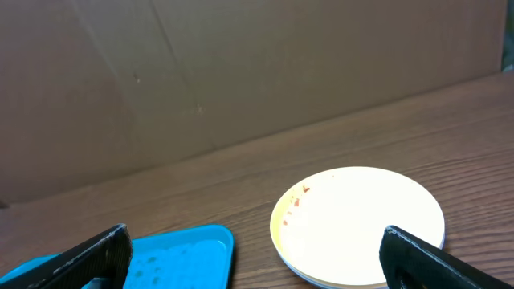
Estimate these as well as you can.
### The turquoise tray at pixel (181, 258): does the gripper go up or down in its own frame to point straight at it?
Down

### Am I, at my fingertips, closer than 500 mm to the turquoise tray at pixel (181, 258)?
Yes

